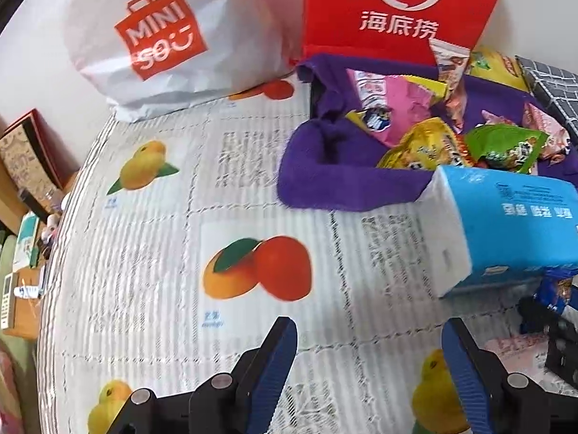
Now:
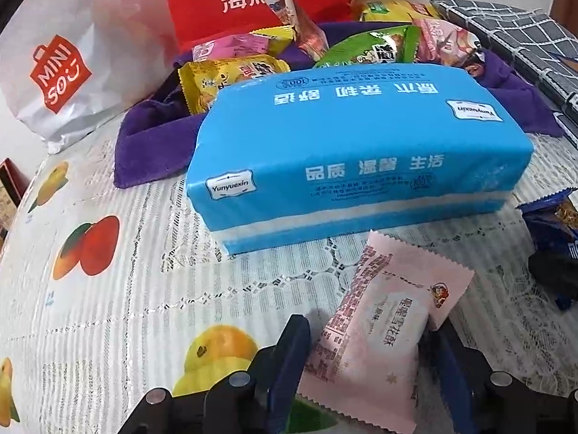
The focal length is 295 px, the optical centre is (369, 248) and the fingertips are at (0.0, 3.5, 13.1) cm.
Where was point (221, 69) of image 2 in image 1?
[430, 138]
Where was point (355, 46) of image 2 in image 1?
[506, 137]
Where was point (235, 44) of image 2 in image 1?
[411, 96]
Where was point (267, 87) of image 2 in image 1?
[491, 189]
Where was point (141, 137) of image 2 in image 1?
[337, 171]
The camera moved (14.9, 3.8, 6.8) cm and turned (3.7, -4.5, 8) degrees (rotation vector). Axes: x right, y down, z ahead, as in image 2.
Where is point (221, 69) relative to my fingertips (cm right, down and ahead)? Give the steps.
In image 1: (430, 138)
Lens distortion: too large to triangulate
Estimated depth ≈ 14.7 cm
Right of the camera ≈ -9.6 cm
Down from the camera ≈ -11.5 cm
Offset = (right, down, depth) − fingertips = (-9.6, -11.5, 14.7) − (0.0, 3.5, 13.1) = (-9.6, -15.0, 1.6) cm
Between the fingers? no
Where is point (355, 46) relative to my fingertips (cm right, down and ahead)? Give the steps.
In image 1: (506, 137)
Lens distortion: too large to triangulate
Estimated depth ≈ 17.7 cm
Right of the camera ≈ -1.0 cm
Down from the camera ≈ -14.6 cm
Offset = (right, down, depth) − fingertips = (-1.0, -14.6, 17.7) − (0.0, 3.5, 13.1) = (-1.0, -18.1, 4.6) cm
Between the fingers? no
